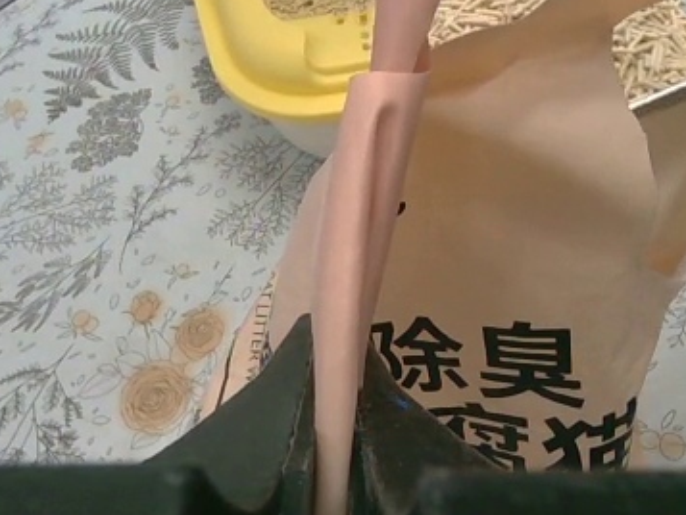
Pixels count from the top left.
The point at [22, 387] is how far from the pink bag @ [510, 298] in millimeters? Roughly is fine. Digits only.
344
